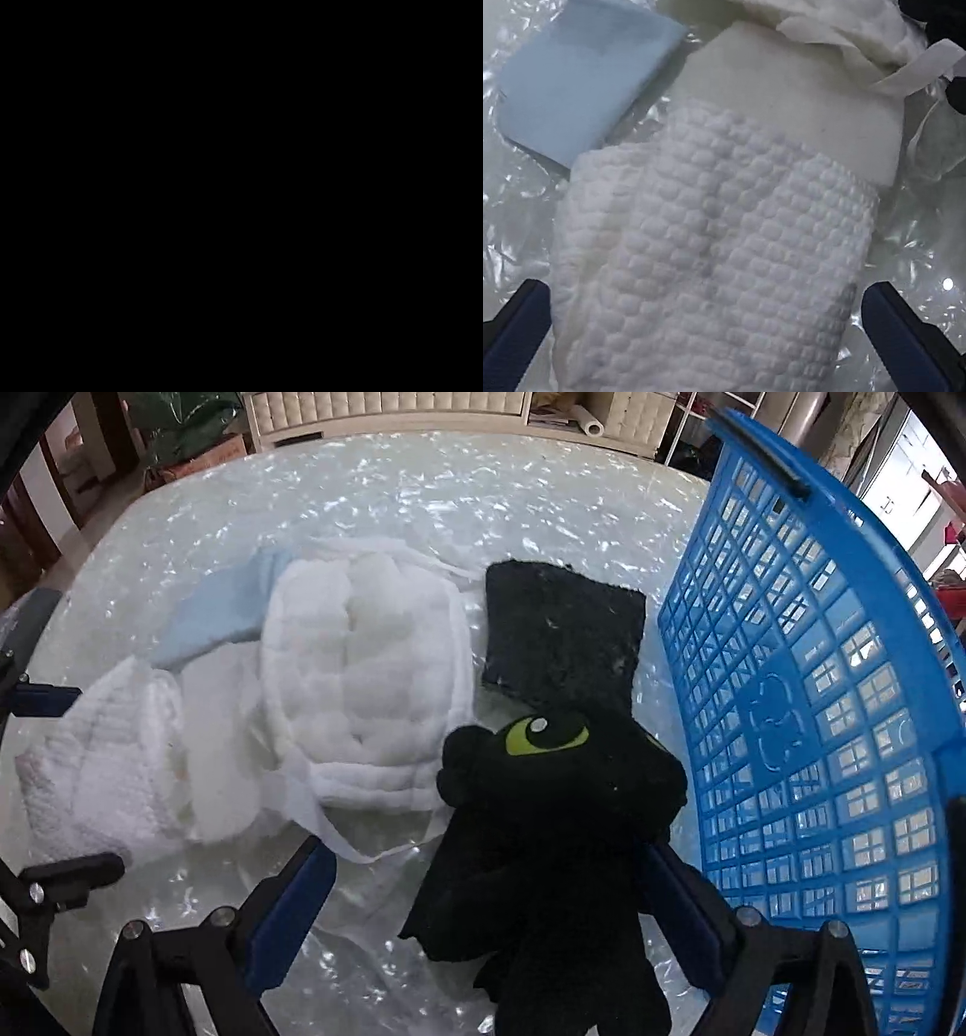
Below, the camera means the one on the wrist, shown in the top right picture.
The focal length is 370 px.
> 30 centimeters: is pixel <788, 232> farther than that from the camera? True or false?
false
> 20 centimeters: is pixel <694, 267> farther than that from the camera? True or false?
false
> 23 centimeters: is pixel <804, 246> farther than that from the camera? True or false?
false
